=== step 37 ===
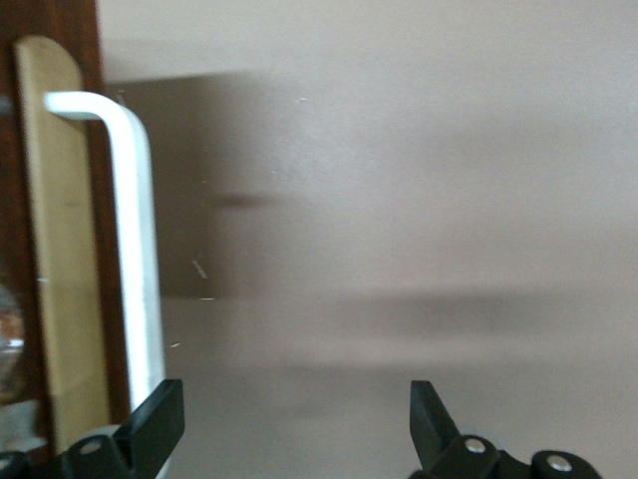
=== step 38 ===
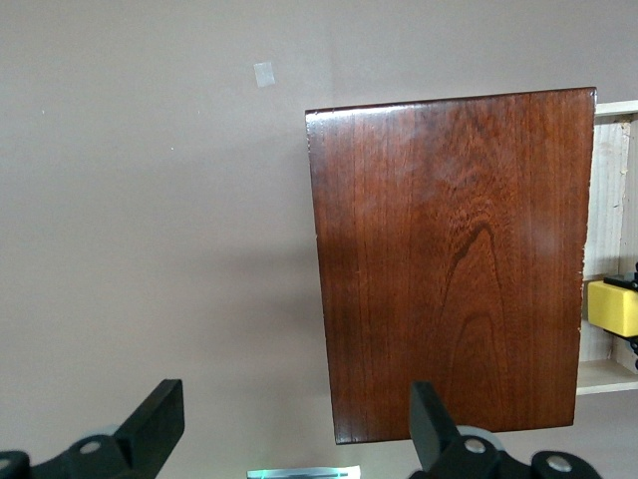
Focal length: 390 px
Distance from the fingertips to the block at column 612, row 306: 42.6 centimeters.
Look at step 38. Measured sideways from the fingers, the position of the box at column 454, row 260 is 13.6 centimeters right.
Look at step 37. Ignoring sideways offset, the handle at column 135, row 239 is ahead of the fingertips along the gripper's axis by 1.5 centimeters.
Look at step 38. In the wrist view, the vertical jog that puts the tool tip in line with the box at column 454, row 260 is 2.9 centimeters up.
